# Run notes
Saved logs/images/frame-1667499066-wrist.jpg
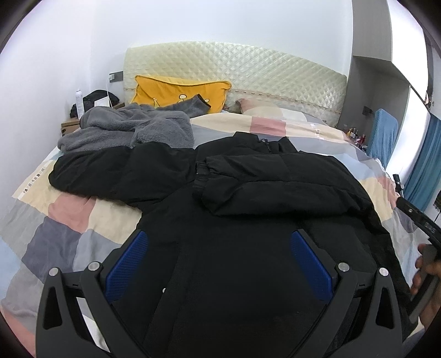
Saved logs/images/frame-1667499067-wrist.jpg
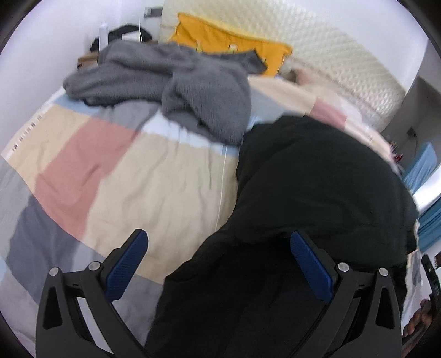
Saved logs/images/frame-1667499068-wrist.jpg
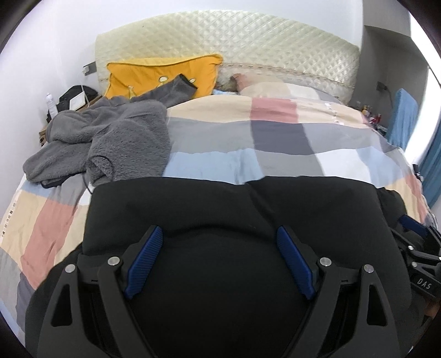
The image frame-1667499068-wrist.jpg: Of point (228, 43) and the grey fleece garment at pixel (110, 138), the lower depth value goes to the grey fleece garment at pixel (110, 138).
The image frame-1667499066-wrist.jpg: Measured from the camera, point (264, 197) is 10.9 inches away.
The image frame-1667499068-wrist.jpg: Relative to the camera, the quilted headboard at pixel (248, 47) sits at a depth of 27.7 inches.
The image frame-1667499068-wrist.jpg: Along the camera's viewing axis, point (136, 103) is 19.0 inches out.
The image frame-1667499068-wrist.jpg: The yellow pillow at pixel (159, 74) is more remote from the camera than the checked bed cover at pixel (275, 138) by 9.1 inches.
